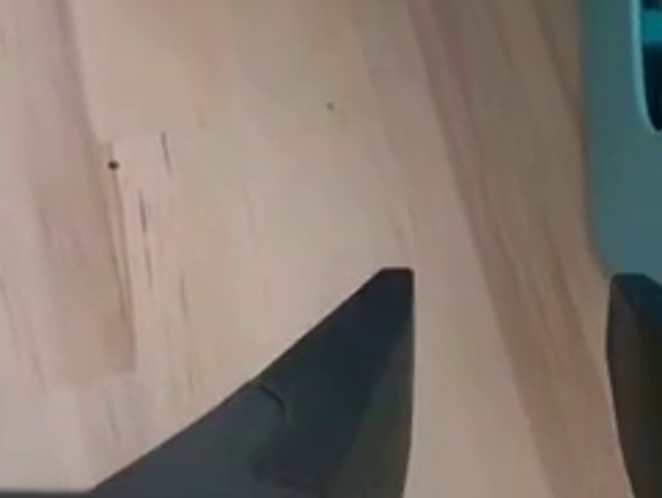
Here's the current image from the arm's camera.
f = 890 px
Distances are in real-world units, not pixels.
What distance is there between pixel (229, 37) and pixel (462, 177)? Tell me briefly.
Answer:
The distance is about 0.094 metres.
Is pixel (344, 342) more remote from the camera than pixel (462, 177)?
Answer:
No
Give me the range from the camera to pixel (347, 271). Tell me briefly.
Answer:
Approximately 0.289 metres.
